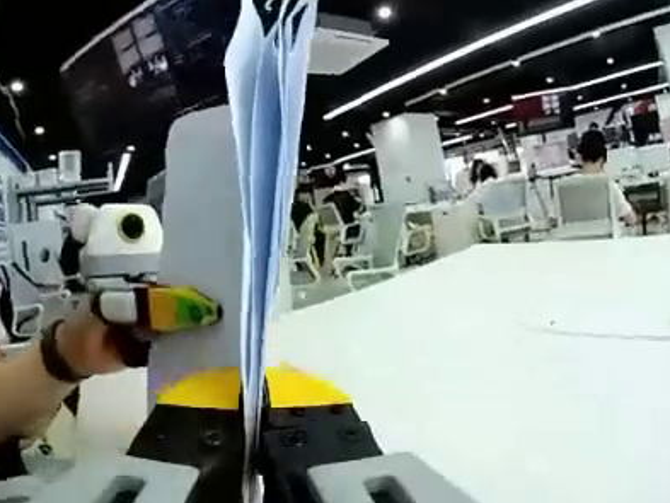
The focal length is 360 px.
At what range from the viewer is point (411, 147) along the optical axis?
5.22 meters

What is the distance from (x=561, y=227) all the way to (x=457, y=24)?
2.75m

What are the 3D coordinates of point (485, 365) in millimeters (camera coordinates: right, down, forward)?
(193, 144, 409)

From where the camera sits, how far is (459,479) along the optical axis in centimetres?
23.1

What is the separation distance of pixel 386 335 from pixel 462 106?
566.5 cm

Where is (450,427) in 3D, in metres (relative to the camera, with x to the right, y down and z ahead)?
(0.119, 0.169, 0.306)

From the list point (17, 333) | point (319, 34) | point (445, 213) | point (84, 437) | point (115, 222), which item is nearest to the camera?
point (115, 222)

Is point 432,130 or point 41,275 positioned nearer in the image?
point 41,275

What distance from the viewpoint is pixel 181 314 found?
0.19 meters

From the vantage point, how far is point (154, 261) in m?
0.27

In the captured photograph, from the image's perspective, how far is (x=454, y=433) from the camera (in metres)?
0.29

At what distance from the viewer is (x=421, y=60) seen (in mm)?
4211

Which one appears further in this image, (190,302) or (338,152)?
(338,152)

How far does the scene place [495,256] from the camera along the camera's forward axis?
96.9 centimetres

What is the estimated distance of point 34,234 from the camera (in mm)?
3167

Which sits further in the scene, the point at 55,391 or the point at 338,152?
the point at 338,152

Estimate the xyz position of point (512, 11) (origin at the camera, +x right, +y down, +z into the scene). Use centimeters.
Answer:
(222.7, -255.7, 307.0)

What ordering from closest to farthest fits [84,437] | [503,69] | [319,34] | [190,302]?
[190,302], [84,437], [319,34], [503,69]

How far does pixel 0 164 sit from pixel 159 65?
407.7cm

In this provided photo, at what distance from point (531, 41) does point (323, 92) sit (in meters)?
3.27

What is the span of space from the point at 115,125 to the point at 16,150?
14.264 ft

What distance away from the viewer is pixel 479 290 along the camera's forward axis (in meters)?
0.71

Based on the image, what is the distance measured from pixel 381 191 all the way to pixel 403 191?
1.103ft
